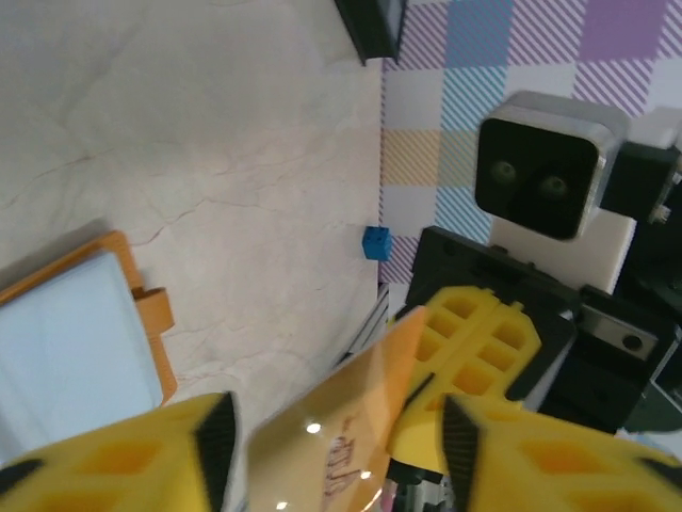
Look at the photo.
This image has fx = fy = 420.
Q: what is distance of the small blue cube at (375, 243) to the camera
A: 57 centimetres
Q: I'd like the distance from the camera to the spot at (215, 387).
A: 29 centimetres
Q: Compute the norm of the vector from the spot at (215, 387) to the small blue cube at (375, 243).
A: 33 centimetres
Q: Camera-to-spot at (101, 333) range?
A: 18 centimetres
